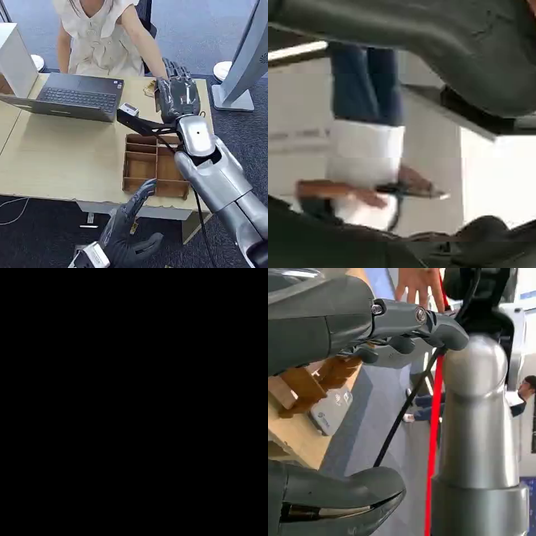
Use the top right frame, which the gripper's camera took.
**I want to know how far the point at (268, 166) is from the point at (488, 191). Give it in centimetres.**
My estimate is 169 cm.

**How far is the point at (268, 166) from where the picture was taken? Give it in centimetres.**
The depth is 421 cm.

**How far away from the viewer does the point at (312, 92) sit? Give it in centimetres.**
That's 395 cm.

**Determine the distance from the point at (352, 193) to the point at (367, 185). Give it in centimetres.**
8 cm or so.

